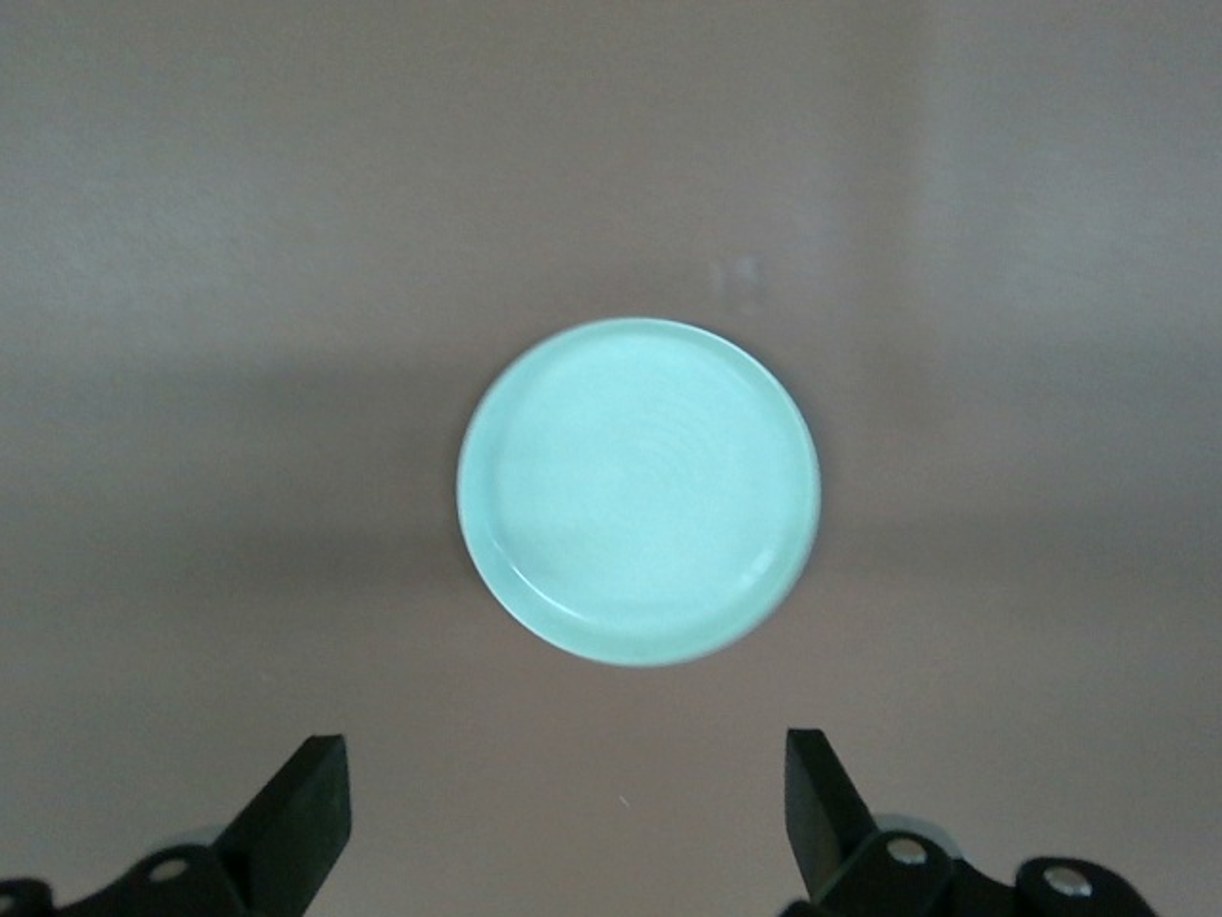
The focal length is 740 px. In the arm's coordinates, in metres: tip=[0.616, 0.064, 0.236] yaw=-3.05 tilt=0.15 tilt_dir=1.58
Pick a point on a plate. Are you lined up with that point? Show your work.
Plate: pixel (638, 467)
Spot straight below the gripper: (602, 479)
Error right in the image ≈ 0.020 m
Error up in the image ≈ 0.006 m
Image right, in the arm's axes = (cos(yaw), sin(yaw)) = (cos(-3.05), sin(-3.05)) = (-0.996, -0.091)
Image up, in the arm's axes = (-sin(yaw), cos(yaw)) = (0.091, -0.996)
Move = error right × image right + error up × image up = 0.020 × (-0.996, -0.091) + 0.006 × (0.091, -0.996) = (-0.019, -0.008) m
New position = tip + move = (0.616, 0.064) + (-0.019, -0.008) = (0.597, 0.056) m
Length of the move = √((-0.019)² + (-0.008)²) = 0.021 m
Lined up (within 0.02 m)? 0.021 ≥ 0.02, so no
